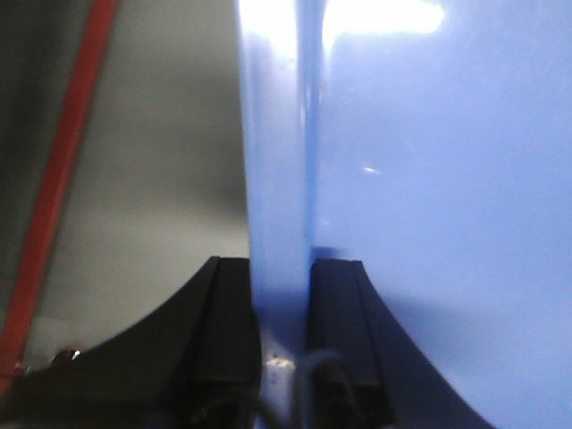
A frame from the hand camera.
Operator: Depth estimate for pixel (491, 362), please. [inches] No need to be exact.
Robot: Around 6 in.
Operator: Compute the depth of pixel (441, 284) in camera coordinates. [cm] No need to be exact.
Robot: Around 15 cm.
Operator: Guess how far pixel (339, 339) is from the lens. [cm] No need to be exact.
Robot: Around 8 cm.
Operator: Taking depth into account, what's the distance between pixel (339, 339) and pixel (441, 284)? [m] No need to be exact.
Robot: Around 0.08 m.
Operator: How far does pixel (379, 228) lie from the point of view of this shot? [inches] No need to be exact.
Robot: Around 6 in.
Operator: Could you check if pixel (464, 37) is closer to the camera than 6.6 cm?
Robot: No.
